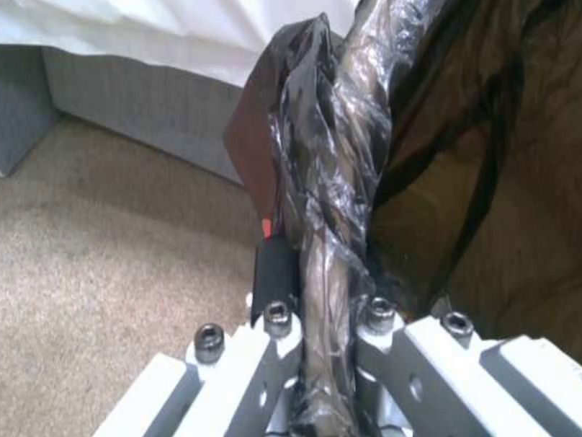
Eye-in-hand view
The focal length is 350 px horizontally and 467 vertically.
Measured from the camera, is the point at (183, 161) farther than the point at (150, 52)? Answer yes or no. yes
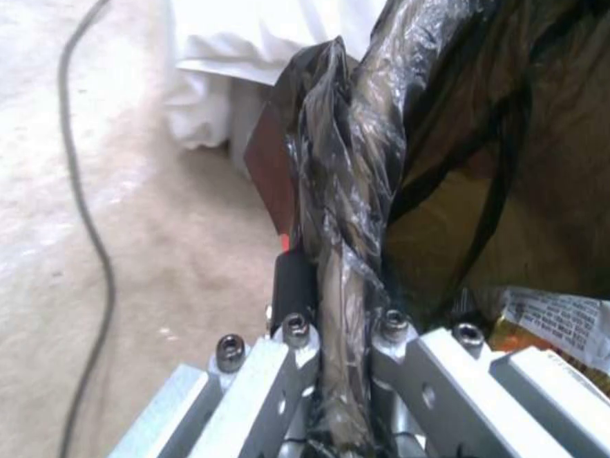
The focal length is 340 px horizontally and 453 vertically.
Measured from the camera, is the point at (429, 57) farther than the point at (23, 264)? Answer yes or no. no
